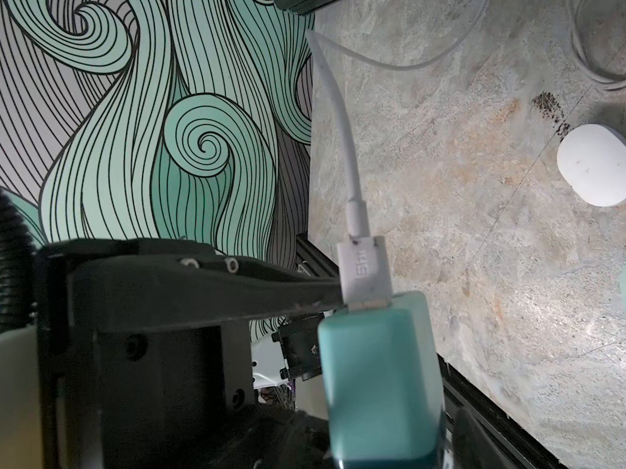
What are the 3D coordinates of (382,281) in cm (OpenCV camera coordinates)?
(1.8, 1.1, 7.9)

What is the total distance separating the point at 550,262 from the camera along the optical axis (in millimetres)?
248

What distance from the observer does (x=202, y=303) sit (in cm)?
9.9

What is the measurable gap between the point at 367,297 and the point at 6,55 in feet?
2.102

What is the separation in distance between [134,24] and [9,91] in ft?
0.598

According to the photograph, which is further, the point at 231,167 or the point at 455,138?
the point at 231,167

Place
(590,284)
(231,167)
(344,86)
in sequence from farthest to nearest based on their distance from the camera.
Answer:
1. (231,167)
2. (344,86)
3. (590,284)

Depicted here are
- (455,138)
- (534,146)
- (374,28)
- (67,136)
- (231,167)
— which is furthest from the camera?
(231,167)

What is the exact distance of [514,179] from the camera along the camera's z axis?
0.273m

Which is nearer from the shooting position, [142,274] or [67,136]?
[142,274]

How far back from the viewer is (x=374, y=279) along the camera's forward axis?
0.079m

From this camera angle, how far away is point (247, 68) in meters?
0.612

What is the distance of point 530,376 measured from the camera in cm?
27.3

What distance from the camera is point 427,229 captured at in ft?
1.258

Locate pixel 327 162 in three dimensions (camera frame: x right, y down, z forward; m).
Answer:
(0.033, -0.123, 0.602)

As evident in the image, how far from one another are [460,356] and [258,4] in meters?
0.610

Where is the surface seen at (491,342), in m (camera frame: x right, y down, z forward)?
(0.189, 0.106, 0.310)

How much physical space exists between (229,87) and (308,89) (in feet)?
0.478

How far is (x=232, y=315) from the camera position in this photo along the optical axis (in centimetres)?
9.8

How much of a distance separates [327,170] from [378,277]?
1.772 feet

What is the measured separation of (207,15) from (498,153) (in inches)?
20.06

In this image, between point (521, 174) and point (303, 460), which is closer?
point (303, 460)

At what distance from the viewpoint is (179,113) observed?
0.602 meters
